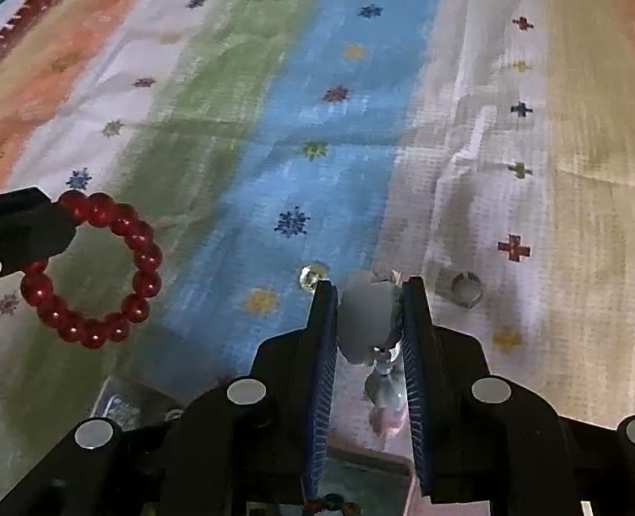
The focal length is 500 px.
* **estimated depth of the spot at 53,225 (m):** 0.15
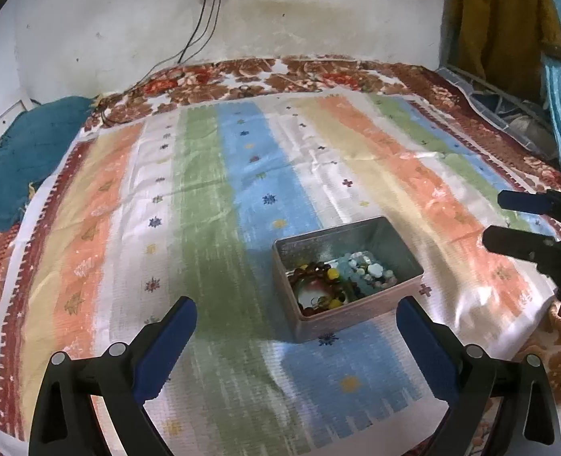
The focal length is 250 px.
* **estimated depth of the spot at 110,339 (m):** 0.22
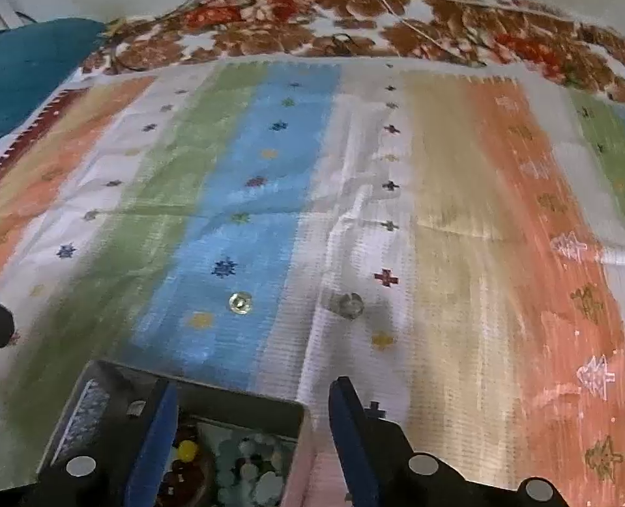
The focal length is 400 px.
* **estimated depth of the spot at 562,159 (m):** 0.44
